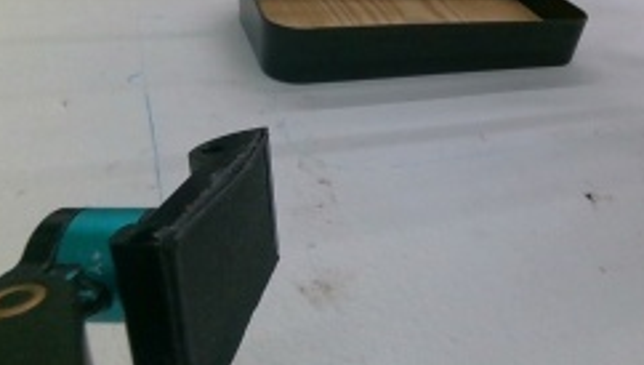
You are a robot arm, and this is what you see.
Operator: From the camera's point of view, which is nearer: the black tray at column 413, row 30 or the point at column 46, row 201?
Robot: The point at column 46, row 201
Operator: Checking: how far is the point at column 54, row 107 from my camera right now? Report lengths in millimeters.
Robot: 272 millimetres
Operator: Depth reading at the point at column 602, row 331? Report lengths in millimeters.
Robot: 186 millimetres
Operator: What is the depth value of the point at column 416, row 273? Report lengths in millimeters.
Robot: 204 millimetres
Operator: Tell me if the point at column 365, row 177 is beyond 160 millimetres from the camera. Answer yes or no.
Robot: Yes
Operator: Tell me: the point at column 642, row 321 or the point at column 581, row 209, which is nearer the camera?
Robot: The point at column 642, row 321
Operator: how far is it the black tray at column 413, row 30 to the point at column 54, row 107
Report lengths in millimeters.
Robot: 171 millimetres
